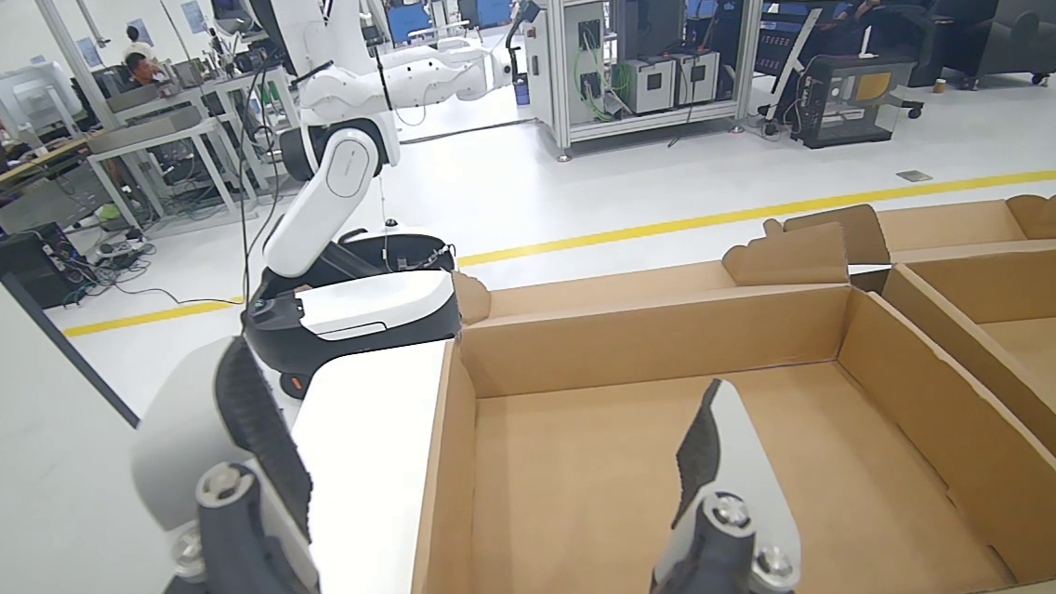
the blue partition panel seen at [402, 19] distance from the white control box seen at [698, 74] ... 357.5 cm
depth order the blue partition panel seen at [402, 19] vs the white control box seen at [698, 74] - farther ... the blue partition panel
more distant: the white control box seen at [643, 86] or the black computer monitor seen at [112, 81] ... the black computer monitor
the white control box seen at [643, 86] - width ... 36.8 cm
